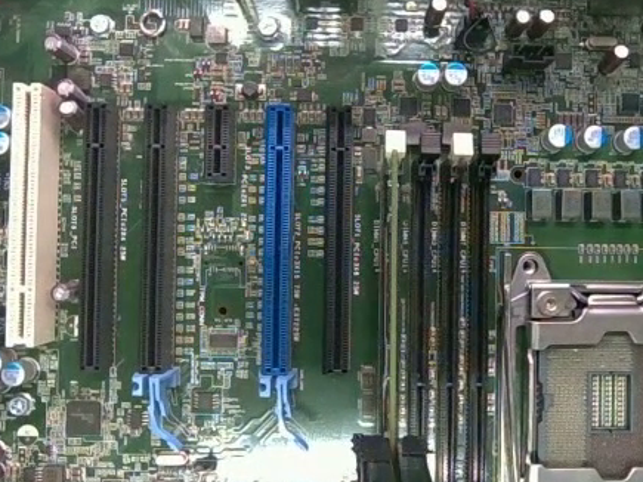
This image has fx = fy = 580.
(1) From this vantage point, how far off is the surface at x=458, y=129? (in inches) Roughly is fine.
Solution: 8 in.
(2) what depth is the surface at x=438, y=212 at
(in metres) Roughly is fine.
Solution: 0.20 m.
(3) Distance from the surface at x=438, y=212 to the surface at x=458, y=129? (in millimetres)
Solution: 30 mm.
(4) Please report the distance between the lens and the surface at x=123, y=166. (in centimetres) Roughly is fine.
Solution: 21 cm.
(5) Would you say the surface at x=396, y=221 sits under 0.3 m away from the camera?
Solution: Yep.
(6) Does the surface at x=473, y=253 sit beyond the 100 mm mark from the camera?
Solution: Yep.
